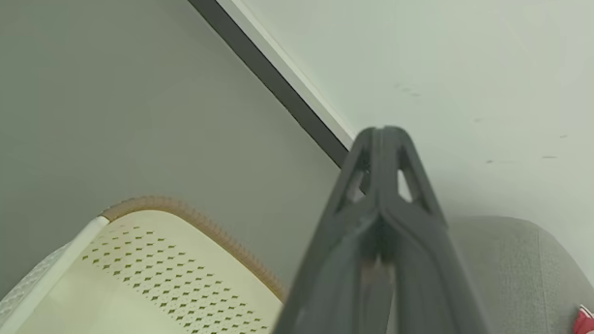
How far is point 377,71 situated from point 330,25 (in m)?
0.097

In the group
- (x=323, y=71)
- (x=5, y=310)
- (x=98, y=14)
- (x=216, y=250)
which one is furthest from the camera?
(x=323, y=71)

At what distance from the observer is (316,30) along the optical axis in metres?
0.651

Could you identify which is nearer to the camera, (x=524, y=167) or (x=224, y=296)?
(x=224, y=296)

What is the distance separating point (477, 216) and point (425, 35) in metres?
0.376

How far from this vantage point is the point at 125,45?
0.610 metres

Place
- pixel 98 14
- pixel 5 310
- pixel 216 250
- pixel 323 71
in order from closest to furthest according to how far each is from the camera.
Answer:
pixel 5 310 → pixel 216 250 → pixel 98 14 → pixel 323 71

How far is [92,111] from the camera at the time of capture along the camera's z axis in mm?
555

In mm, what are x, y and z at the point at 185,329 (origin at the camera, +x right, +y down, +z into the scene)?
(-116, 174, 538)

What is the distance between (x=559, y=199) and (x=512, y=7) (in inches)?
14.68

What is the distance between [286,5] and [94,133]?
0.954 ft

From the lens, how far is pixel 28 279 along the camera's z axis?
14.85 inches

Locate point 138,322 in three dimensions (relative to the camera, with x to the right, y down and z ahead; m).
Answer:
(-0.161, 0.162, 0.530)

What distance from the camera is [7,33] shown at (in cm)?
51.1

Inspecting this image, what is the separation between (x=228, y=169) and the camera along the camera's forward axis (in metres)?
0.669

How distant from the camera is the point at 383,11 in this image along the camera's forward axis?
0.602 m

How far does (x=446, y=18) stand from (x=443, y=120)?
0.173 meters

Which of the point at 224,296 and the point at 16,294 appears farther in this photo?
the point at 224,296

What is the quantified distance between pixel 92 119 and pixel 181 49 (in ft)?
0.571

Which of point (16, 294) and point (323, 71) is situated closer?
point (16, 294)

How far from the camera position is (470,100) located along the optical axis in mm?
657

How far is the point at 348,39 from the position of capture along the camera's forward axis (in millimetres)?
647

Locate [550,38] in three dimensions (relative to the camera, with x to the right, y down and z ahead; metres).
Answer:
(0.336, -0.170, 0.558)
